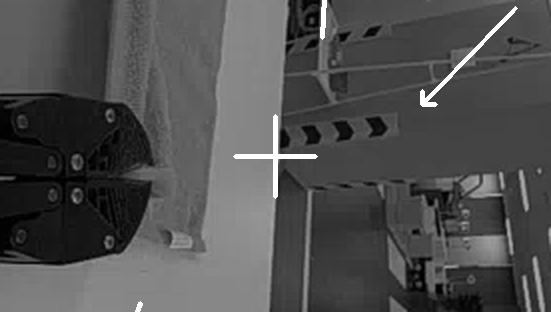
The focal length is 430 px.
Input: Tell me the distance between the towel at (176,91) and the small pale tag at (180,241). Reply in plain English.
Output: The real-world distance between the towel at (176,91) and the small pale tag at (180,241) is approximately 149 mm.
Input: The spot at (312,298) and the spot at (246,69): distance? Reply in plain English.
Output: As the crow flies, the spot at (312,298) to the spot at (246,69) is 2846 mm.
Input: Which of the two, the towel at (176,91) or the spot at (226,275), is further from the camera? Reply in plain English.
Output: For the towel at (176,91) versus the spot at (226,275), the deeper object is the spot at (226,275).
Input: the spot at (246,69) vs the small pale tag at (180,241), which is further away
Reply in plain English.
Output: Of the two, the spot at (246,69) and the small pale tag at (180,241), the farther is the spot at (246,69).
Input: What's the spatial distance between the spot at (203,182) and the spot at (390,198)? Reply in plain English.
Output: The spot at (390,198) lies at a distance from the spot at (203,182) of about 6703 mm.
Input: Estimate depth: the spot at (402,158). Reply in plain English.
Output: The depth of the spot at (402,158) is 2673 mm.
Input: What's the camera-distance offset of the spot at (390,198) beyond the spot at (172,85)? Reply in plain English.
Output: The camera's distance to the spot at (390,198) is greater than its distance to the spot at (172,85) by 6415 mm.
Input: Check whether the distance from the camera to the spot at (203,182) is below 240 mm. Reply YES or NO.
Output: NO
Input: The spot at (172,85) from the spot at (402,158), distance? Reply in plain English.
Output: distance from the spot at (172,85) to the spot at (402,158) is roughly 2408 mm
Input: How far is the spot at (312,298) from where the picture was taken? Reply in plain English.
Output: The distance from the camera to the spot at (312,298) is 3191 mm.
